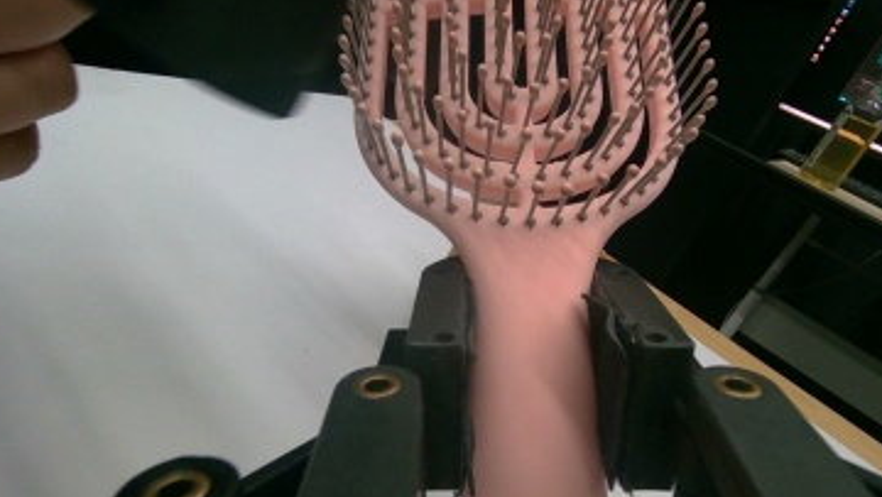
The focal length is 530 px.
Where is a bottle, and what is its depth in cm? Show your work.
Pixel: (863, 116)
Edge pixels: (840, 113), (873, 139)
Size in pixels = √((873 − 840)² + (139 − 113)²) = 42 px
Real size ≈ 8.1 cm
Distance from the camera = focal length × real size ÷ size in pixels = 530 × 8.1 ÷ 42 = 102.2 cm
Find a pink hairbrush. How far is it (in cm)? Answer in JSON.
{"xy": [535, 72], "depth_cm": 9.4}
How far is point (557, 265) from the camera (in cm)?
9.1
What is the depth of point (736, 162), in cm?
105.1
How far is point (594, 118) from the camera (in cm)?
9.2
